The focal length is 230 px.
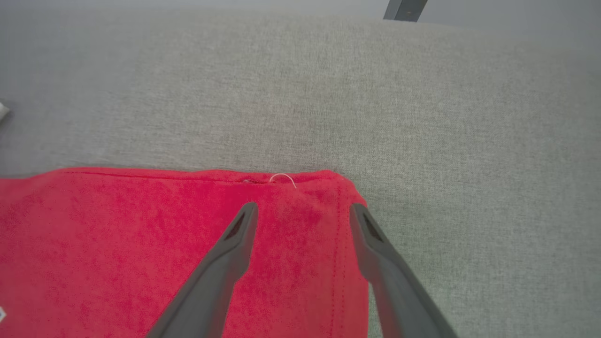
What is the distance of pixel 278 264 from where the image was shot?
0.129 metres

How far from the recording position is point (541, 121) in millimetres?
152

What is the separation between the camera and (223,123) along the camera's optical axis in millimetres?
156

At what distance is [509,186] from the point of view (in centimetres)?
14.0

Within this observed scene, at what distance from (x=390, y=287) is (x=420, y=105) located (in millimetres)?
135

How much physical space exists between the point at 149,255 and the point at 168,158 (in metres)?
0.061

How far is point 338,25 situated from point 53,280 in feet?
0.847

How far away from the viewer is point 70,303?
124 millimetres

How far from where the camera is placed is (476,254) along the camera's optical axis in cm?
13.1

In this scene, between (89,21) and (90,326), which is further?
(89,21)

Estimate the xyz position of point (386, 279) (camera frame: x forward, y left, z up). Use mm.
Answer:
(70, -26, -28)

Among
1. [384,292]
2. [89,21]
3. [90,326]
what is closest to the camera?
[384,292]

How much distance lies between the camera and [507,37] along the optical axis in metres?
0.175

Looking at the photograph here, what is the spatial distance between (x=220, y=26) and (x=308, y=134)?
12.5 cm

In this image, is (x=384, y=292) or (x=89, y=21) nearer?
(x=384, y=292)

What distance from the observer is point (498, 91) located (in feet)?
0.520

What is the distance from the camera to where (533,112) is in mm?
154

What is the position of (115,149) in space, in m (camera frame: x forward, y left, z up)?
(0.155, 0.126, 0.026)

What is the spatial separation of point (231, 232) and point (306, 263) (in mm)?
56

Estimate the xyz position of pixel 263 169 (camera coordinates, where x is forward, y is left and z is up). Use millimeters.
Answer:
(146, 23, 11)

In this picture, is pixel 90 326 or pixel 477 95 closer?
pixel 90 326

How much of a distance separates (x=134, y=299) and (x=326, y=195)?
120 millimetres

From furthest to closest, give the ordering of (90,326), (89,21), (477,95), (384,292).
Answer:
(89,21)
(477,95)
(90,326)
(384,292)
